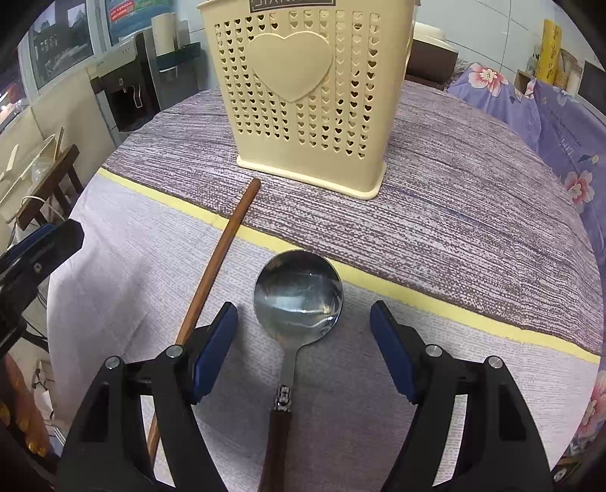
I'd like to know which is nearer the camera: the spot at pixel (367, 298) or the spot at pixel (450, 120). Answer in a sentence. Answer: Out of the spot at pixel (367, 298) and the spot at pixel (450, 120), closest to the camera is the spot at pixel (367, 298).
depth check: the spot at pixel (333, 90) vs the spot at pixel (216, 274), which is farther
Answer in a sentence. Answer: Looking at the spot at pixel (333, 90) and the spot at pixel (216, 274), the one further back is the spot at pixel (216, 274).
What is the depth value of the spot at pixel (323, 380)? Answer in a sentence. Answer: The distance between the lens and the spot at pixel (323, 380) is 101 mm.
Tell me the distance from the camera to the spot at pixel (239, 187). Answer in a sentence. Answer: From the lens, the spot at pixel (239, 187) is about 186 mm away.
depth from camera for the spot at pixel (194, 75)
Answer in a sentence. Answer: From the viewpoint of this photo, the spot at pixel (194, 75) is 727 mm away.
